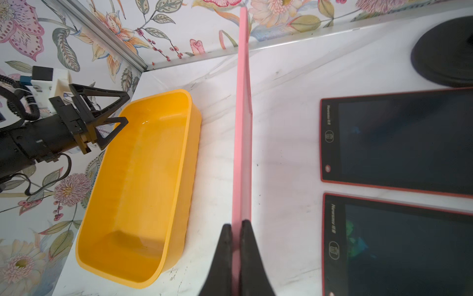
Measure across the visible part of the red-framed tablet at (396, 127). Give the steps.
Real size ≈ 14.4 cm
Endpoints: (396, 93), (396, 188)
Size in pixels = 188 − 93 = 95 px
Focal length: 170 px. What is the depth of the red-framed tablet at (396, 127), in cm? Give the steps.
Distance = focal length × real size ÷ size in pixels = 170 × 14.4 ÷ 95 = 25.8 cm
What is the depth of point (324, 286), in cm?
22.4
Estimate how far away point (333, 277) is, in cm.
22.4
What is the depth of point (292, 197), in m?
0.28
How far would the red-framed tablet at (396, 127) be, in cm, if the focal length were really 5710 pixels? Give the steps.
Distance = focal length × real size ÷ size in pixels = 5710 × 14.4 ÷ 95 = 865.5 cm
